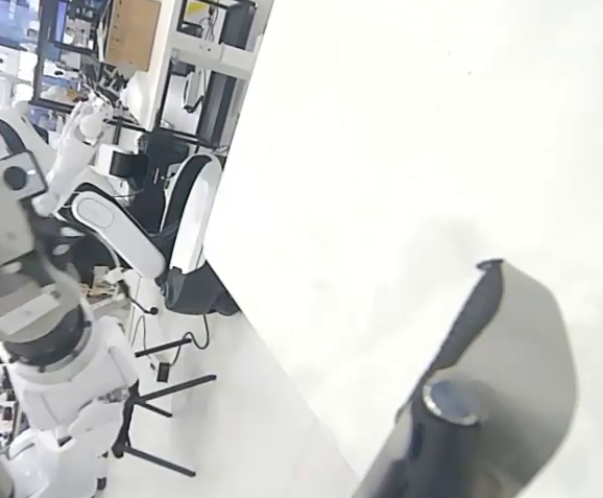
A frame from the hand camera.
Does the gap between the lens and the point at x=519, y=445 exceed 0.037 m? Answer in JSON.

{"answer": true}

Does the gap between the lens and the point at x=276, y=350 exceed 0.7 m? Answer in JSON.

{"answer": false}

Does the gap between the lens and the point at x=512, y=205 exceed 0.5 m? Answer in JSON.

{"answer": false}

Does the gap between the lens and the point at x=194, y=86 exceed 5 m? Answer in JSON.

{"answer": false}

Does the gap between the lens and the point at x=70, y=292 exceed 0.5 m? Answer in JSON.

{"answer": false}

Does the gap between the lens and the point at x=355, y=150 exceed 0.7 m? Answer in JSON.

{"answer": false}

